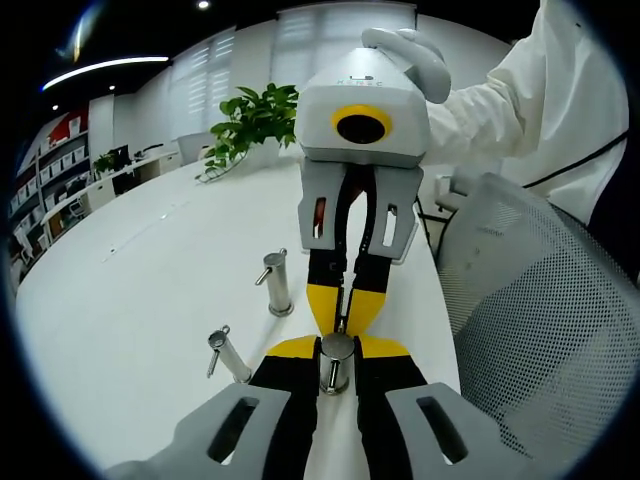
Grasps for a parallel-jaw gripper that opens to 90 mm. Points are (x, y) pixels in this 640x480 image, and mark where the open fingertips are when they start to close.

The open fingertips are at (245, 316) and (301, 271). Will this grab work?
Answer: Yes

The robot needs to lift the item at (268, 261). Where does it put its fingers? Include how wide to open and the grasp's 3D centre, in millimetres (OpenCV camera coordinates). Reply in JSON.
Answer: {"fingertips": [[244, 304], [301, 279]], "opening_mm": 61, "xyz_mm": [-54, 43, 187]}

